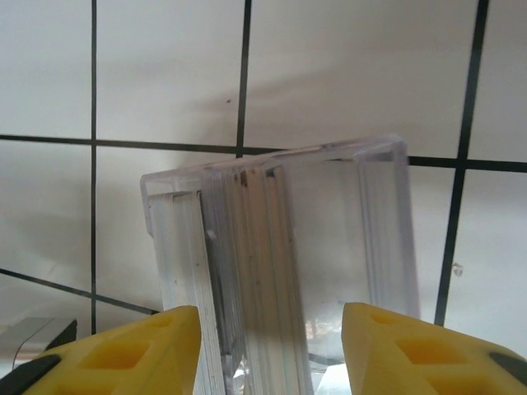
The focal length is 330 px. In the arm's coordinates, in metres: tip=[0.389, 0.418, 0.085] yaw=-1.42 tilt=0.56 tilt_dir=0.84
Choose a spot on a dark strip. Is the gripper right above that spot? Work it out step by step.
Dark strip: pixel (482, 11)
Where the gripper would land: (321, 266)
Offset right in the image ~ 0.065 m
Offset up in the image ~ 0.104 m
Image right, in the arm's axes = (cos(yaw), sin(yaw)) = (cos(-1.42), sin(-1.42)) = (0.150, -0.989)
Image up, in the arm's axes = (-sin(yaw), cos(yaw)) = (0.989, 0.150)
Move = offset right * image right + offset up * image up = 0.065 * (0.150, -0.989) + 0.104 * (0.989, 0.150) = (0.113, -0.049) m
New position = tip + move = (0.389, 0.418) + (0.113, -0.049) = (0.502, 0.369) m
Length of the move = sqrt(0.113**2 + (-0.049)**2) = 0.123 m
Lined up (within 0.02 m)? 0.123 >= 0.02, so no
